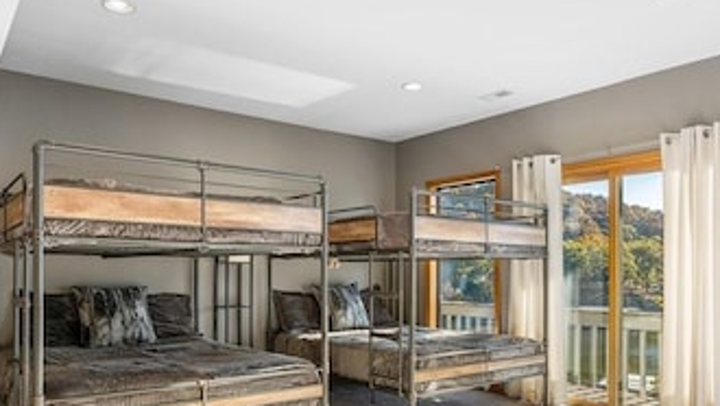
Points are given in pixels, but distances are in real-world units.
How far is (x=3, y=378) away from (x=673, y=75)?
5.12 metres

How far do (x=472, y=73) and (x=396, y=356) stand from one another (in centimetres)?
219

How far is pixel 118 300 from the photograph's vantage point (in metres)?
4.64

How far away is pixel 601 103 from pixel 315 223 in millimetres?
2700

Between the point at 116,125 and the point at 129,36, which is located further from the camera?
the point at 116,125

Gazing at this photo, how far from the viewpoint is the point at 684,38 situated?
403cm

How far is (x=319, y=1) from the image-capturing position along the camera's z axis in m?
3.52

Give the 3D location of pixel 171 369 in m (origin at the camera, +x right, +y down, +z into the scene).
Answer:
(-1.08, 0.96, 3.44)

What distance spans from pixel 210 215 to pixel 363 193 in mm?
3534

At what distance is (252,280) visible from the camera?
5.78 meters

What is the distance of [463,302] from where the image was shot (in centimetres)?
625

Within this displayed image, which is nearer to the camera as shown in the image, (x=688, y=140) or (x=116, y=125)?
(x=688, y=140)

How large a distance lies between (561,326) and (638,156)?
149 centimetres

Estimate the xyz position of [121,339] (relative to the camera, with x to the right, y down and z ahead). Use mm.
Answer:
(-1754, 1011, 4467)

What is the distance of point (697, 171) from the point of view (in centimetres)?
427

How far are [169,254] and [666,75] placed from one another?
4.04 meters

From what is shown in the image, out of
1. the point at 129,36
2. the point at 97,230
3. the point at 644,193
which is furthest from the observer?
the point at 644,193

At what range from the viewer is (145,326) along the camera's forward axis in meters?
4.63

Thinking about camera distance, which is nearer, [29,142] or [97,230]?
[97,230]

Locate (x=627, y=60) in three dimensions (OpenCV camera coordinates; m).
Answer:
(1.87, -0.98, 4.43)

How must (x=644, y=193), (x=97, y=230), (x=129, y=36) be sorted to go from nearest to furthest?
(x=97, y=230)
(x=129, y=36)
(x=644, y=193)

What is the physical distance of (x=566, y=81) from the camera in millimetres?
4936

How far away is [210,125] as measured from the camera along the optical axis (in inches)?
225
